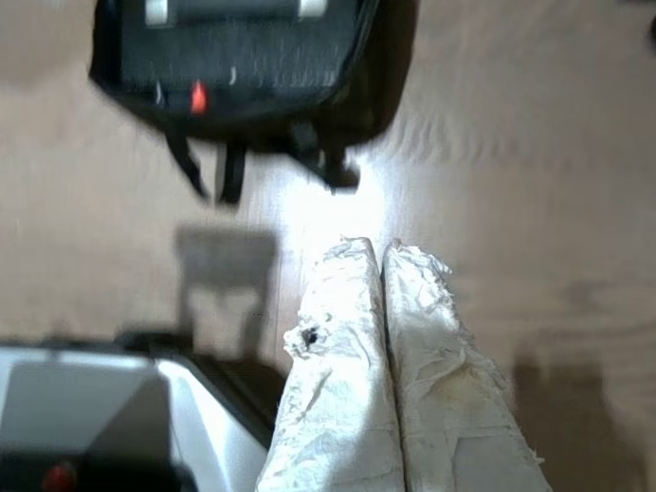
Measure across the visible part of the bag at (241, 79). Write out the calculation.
Real size ≈ 37.0 cm
Endpoints: (91, 79), (404, 79)
Size in pixels = 404 - 91 = 313 px
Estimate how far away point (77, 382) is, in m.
0.57
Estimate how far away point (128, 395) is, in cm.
56.8
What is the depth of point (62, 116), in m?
0.84
